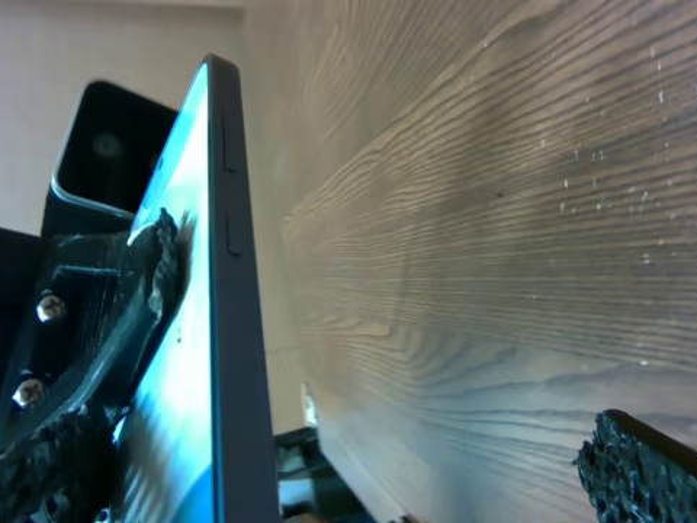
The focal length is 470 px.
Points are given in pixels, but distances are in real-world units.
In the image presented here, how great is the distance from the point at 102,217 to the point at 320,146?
1.204 feet

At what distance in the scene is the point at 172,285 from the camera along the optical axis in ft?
0.285

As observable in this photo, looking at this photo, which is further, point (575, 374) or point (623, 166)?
point (575, 374)

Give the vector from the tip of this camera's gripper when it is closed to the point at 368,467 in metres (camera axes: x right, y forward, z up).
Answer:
(0.023, 0.530, -0.238)

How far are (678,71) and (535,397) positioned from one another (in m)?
0.170

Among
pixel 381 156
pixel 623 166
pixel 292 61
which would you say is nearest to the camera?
pixel 623 166

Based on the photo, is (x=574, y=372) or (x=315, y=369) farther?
(x=315, y=369)

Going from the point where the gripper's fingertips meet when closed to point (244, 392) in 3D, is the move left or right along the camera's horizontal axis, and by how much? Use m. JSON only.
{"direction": "left", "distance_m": 0.017}

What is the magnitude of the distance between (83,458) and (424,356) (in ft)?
1.034

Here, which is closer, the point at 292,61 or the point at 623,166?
the point at 623,166

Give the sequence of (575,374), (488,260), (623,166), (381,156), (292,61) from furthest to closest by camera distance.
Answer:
(292,61), (381,156), (488,260), (575,374), (623,166)

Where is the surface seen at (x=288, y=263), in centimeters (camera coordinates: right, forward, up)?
(-10.7, 84.8, -0.4)

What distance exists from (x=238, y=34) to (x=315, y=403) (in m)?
0.678

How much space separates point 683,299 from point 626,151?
0.184 ft

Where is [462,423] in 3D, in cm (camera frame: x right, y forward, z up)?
(8.2, 33.5, -11.6)

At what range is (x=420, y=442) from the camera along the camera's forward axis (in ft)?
1.380

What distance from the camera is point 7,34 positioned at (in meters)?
0.816

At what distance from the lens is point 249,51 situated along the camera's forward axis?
0.778 meters

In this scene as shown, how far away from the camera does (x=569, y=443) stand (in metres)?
0.231

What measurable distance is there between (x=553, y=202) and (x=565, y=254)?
0.024m

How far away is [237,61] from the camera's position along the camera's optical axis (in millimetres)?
900

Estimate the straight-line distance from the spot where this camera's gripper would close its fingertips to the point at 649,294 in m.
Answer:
0.134

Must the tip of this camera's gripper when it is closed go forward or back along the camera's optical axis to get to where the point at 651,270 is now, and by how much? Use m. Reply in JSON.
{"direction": "forward", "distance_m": 0.073}

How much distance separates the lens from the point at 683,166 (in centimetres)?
14.9

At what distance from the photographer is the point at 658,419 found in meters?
0.178

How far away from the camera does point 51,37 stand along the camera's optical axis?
831mm

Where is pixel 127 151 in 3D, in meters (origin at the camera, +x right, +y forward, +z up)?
(-0.078, 0.169, 0.039)
